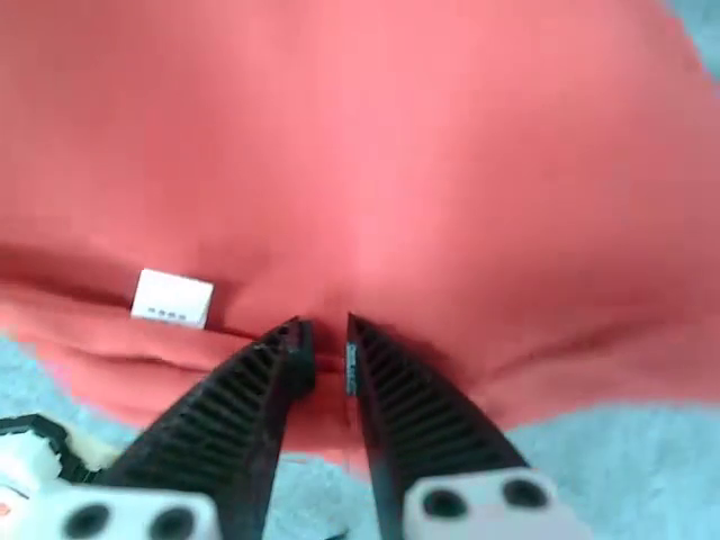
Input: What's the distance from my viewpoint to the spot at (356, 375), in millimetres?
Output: 122 millimetres.
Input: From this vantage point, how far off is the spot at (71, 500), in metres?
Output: I'd say 0.074 metres.
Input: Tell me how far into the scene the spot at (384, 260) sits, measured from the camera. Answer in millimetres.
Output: Roughly 125 millimetres from the viewpoint.
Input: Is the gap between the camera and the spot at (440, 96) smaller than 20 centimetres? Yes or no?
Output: yes
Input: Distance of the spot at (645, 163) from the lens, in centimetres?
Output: Looks like 9.7 centimetres.
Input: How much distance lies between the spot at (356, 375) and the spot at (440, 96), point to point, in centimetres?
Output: That's roughly 6.6 centimetres.
